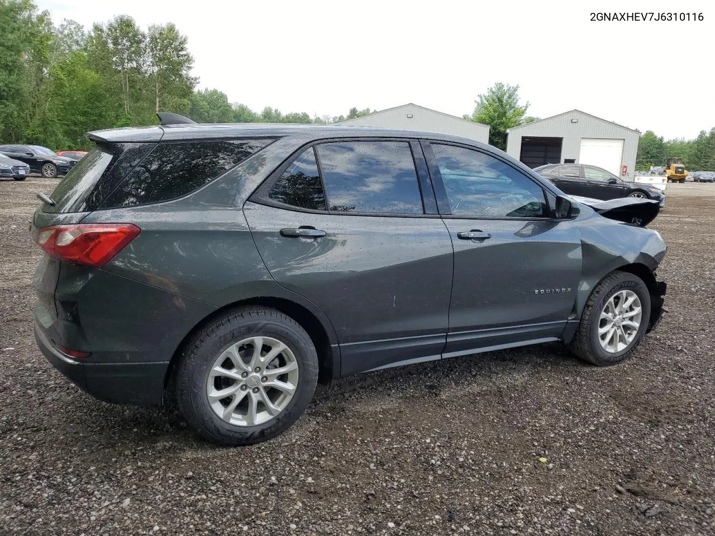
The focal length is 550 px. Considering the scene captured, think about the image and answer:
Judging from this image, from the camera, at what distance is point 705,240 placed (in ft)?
36.5

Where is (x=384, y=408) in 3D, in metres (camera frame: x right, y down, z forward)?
(0.17, 0.88, 3.40)

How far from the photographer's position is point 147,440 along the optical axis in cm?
296

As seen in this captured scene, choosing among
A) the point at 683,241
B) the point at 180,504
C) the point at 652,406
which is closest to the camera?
the point at 180,504

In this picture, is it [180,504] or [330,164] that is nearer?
[180,504]

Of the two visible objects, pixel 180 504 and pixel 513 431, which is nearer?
pixel 180 504

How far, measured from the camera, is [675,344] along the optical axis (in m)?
4.58

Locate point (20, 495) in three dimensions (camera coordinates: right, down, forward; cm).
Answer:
(-151, 102, 246)

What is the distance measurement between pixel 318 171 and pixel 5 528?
2176mm

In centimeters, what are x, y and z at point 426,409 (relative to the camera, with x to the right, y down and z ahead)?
(43, 88, 339)

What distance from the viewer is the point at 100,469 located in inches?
105

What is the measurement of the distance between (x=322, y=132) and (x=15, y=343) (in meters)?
3.13

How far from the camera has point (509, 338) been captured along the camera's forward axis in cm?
367

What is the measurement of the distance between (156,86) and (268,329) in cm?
5487

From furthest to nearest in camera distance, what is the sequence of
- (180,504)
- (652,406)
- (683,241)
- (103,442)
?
(683,241) > (652,406) > (103,442) > (180,504)

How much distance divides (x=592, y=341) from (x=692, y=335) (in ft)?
5.01

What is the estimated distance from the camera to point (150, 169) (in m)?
2.71

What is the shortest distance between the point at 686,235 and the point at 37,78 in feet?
187

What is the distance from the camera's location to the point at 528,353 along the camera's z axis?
4398 mm

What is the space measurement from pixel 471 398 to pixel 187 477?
1.82 meters

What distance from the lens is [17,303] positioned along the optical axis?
547 centimetres

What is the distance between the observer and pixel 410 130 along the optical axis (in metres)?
3.51

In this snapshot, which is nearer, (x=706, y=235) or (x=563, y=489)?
(x=563, y=489)
